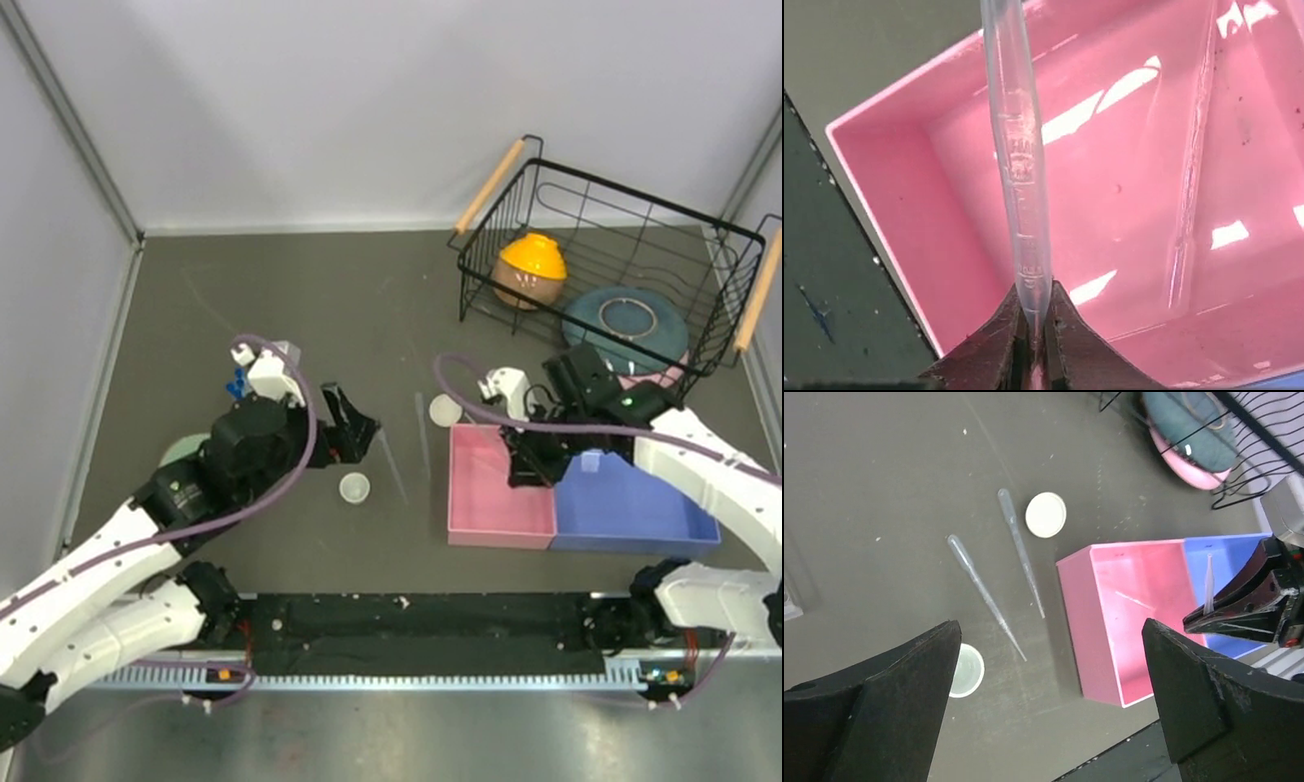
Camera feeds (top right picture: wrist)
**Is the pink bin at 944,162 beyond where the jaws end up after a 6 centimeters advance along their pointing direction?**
Yes.

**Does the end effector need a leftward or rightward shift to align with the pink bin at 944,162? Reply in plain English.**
The answer is left.

